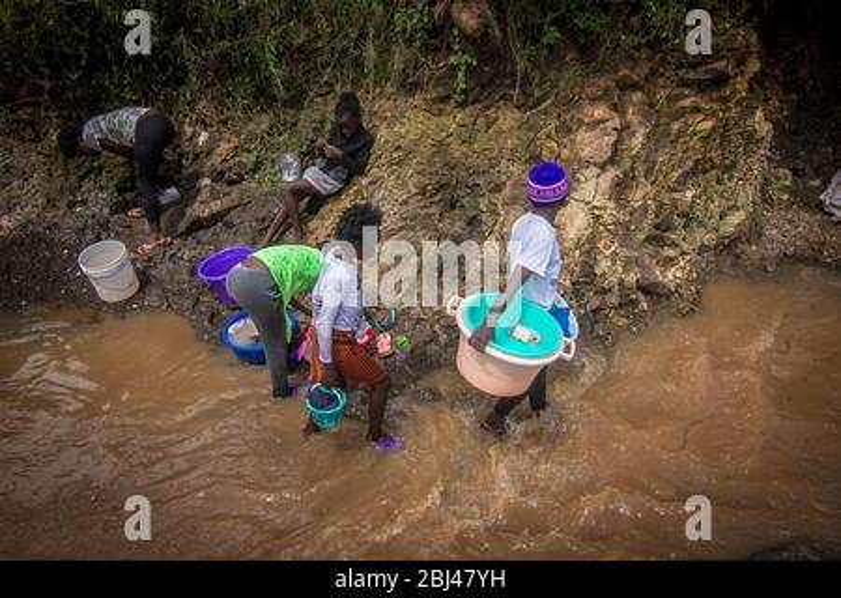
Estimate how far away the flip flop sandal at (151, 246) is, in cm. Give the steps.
Edges: (135, 253), (172, 240)
Real span ≈ 34.0 cm
Apparent span = sqrt((172 - 135)^2 + (253 - 240)^2) = 39 px
Focal length ≈ 600 px
Depth = focal length * real span / apparent span = 600 * 34.0 / 39 = 523.1 cm
